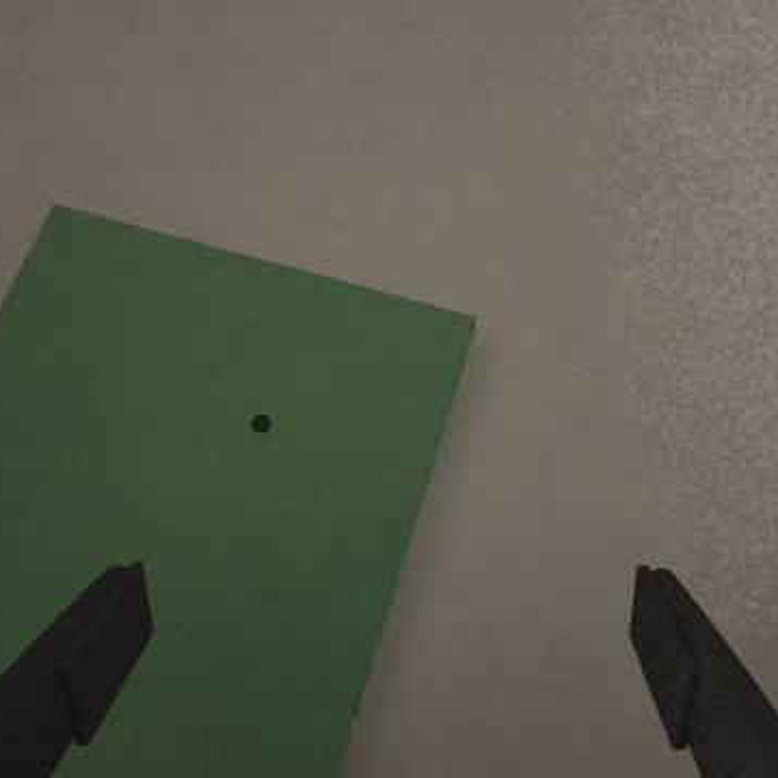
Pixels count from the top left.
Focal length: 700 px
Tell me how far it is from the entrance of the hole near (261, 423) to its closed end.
Approx. 0.6 centimetres
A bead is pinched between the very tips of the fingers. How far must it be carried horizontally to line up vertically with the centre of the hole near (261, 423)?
Approx. 5.7 centimetres
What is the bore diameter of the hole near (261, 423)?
Approx. 0.5 centimetres
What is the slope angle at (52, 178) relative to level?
Approx. 0°
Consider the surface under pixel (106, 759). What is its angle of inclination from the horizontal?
Approx. 0°
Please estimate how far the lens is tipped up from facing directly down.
Approx. 18°
